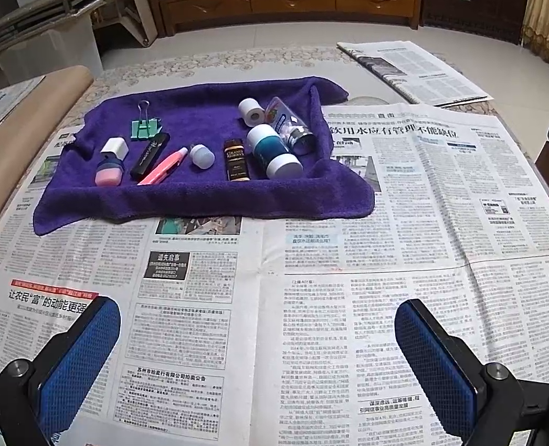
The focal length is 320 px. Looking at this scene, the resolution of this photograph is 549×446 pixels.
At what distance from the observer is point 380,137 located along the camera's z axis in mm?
397

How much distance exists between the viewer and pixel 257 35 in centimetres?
173.9

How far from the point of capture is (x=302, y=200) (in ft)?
1.009

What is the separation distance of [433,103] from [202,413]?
50.2 cm

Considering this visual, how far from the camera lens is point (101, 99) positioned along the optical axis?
524 mm

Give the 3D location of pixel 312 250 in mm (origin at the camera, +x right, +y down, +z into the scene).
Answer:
(35, 25, 298)

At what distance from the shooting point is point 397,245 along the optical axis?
29.6cm

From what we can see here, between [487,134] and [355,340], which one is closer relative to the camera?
[355,340]

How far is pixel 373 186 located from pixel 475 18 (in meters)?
2.530

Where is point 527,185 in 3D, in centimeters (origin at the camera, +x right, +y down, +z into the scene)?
(33.9, -4.5, 33.3)

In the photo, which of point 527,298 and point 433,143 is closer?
point 527,298

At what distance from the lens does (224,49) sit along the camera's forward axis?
164.1 cm

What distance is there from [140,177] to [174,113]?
0.140m

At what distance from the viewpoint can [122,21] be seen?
167.7 cm

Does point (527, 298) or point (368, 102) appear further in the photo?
point (368, 102)

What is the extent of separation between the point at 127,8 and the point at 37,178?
1.949 meters

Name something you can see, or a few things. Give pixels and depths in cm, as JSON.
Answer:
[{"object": "dark brown box", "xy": [235, 159], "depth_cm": 35.9}, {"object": "small white cap", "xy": [201, 155], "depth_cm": 35.6}, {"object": "pink-and-white eraser", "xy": [109, 163], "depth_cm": 35.4}, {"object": "white roll", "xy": [251, 111], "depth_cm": 39.4}, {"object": "teal-and-white bottle", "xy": [275, 151], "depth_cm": 32.8}, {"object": "green binder clip", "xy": [144, 127], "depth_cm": 40.9}]

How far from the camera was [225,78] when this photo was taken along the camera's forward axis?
0.520 meters
